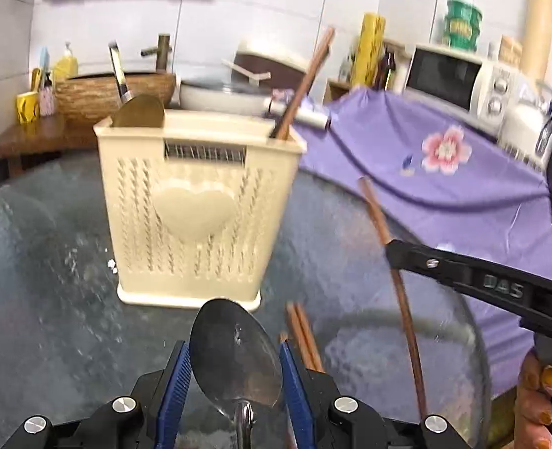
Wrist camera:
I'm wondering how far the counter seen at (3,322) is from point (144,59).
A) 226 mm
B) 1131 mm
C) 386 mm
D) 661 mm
B
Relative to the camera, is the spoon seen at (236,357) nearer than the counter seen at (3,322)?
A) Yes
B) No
A
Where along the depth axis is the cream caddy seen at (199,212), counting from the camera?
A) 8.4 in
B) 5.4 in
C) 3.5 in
A
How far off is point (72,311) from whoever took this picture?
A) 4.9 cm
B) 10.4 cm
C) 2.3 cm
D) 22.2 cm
D
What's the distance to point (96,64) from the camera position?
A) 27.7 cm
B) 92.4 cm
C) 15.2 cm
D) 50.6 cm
B
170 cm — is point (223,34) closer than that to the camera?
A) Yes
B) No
A
